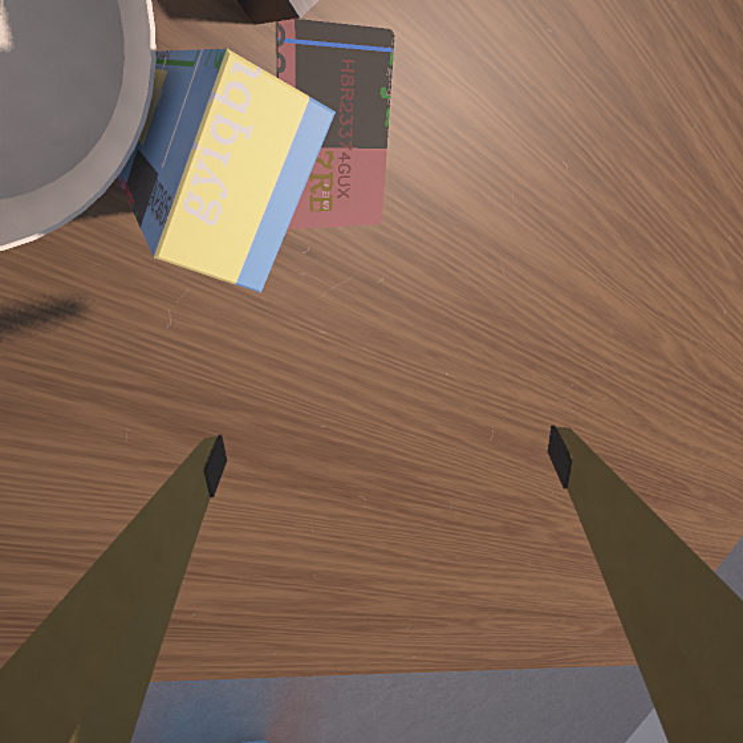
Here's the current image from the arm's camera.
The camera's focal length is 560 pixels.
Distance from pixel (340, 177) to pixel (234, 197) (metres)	0.139 m
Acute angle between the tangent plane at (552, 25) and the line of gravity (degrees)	90°
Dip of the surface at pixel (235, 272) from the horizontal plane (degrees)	0°
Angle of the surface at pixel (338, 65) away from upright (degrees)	90°
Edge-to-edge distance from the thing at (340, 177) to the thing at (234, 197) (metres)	0.021 m
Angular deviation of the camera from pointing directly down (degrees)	39°
